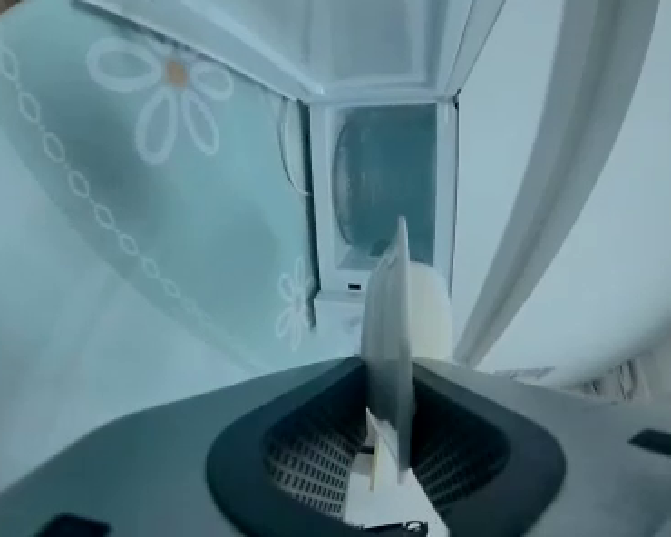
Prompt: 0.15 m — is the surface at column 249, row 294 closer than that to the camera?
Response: No

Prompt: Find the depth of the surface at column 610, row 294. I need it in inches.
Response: Roughly 40.1 in

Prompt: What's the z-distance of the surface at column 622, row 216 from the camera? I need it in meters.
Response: Roughly 0.628 m

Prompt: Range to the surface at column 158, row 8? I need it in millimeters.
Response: Roughly 123 mm

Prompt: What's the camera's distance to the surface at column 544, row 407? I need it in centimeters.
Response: Roughly 5.5 cm

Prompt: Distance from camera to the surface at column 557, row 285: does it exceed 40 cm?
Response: Yes

